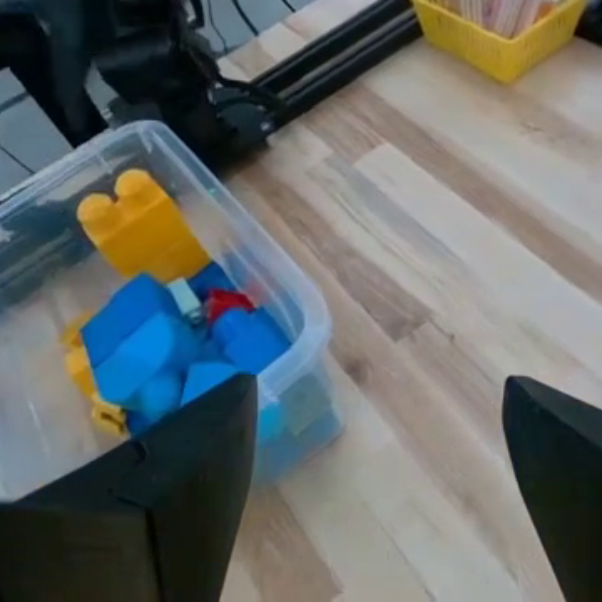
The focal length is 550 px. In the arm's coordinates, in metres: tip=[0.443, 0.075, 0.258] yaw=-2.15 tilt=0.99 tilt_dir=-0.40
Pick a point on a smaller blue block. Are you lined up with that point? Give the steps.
Smaller blue block: pixel (206, 373)
Where the gripper would land if lowered straight down: (467, 581)
Gap right in the picture ≈ -0.136 m
Gap up in the picture ≈ 0.106 m
Picture right, in the arm's axes = (cos(yaw), sin(yaw)) = (cos(-2.15), sin(-2.15)) = (-0.547, -0.837)
Picture up, in the arm's axes = (-sin(yaw), cos(yaw)) = (0.837, -0.547)
Move = gap right × picture right + gap up × picture up = -0.136 × (-0.547, -0.837) + 0.106 × (0.837, -0.547) = (0.163, 0.056) m
Target = tip + move = (0.443, 0.075) + (0.163, 0.056) = (0.606, 0.131) m
Length of the move = √(0.163² + 0.056²) = 0.172 m
Lined up (within 0.02 m)? 0.172 ≥ 0.02, so no
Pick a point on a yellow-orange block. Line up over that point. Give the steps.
Yellow-orange block: pixel (136, 226)
Where the gripper would land if lowered straight down: (467, 581)
Gap right in the picture ≈ -0.201 m
Gap up in the picture ≈ 0.226 m
Picture right, in the arm's axes = (cos(yaw), sin(yaw)) = (cos(-2.15), sin(-2.15)) = (-0.547, -0.837)
Picture up, in the arm's axes = (-sin(yaw), cos(yaw)) = (0.837, -0.547)
Move = gap right × picture right + gap up × picture up = -0.201 × (-0.547, -0.837) + 0.226 × (0.837, -0.547) = (0.299, 0.045) m
Target = tip + move = (0.443, 0.075) + (0.299, 0.045) = (0.742, 0.120) m
Length of the move = √(0.299² + 0.045²) = 0.302 m
Lined up before moving (within 0.02 m)? 0.302 ≥ 0.02, so no
